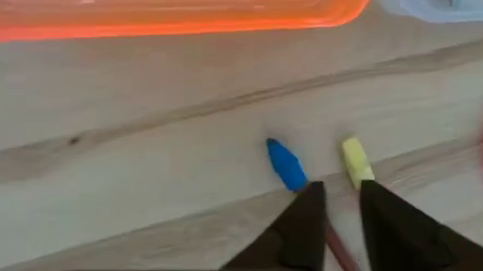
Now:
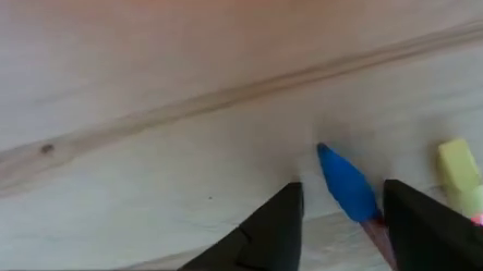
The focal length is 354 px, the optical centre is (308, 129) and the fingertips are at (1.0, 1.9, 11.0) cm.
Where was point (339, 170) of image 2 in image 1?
[283, 157]
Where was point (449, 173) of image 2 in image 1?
[349, 159]
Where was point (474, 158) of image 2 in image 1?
[364, 150]
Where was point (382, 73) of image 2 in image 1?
[305, 95]
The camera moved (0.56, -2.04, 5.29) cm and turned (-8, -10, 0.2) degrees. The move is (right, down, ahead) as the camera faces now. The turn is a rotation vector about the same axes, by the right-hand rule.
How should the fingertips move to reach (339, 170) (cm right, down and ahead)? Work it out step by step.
Same point in image 1: (283, 157)
Lens distortion: small
With the camera's turn undone = (283, 157) rotated by (8, 10, -0.2) degrees = (345, 107)
Parallax in y = 107 - 170 = -63 px
Pixels from centre = 107 - 129 = -22 px
Depth = (focal length × move down - pixels from centre × move ahead) / parallax = (354 × (-2.04) - (-22) × 5.29) / (-63) = (-722.16 - (-116.38)) / (-63) = -605.78 / (-63) = 9.6 cm
Right of the camera = (x - centre x) × depth / focal length = (339 - 308) × 9.6 / 354 = 0.8 cm
Down from the camera = (y - centre y) × depth / focal length = (170 - 129) × 9.6 / 354 = 1.1 cm
Offset = (right, down, depth) - fingertips = (0.8, 1.1, 9.6) - (1.0, 1.9, 11.0) = (-0.2, -0.8, -1.4) cm
Would closing now pinch that exact spot? maybe
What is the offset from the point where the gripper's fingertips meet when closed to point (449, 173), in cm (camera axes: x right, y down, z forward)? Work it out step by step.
Same point in image 1: (349, 159)
Lens distortion: small
With the camera's turn undone = (349, 159) rotated by (8, 10, -0.2) degrees = (414, 109)
Parallax in y = 109 - 173 = -64 px
Pixels from centre = 109 - 129 = -20 px
Depth = (focal length × move down - pixels from centre × move ahead) / parallax = (354 × (-2.04) - (-20) × 5.29) / (-64) = (-722.16 - (-105.8)) / (-64) = -616.36 / (-64) = 9.6 cm
Right of the camera = (x - centre x) × depth / focal length = (449 - 308) × 9.6 / 354 = 3.8 cm
Down from the camera = (y - centre y) × depth / focal length = (173 - 129) × 9.6 / 354 = 1.2 cm
Offset = (right, down, depth) - fingertips = (3.8, 1.2, 9.6) - (1.0, 1.9, 11.0) = (2.8, -0.7, -1.4) cm
Would closing now pinch that exact spot? maybe
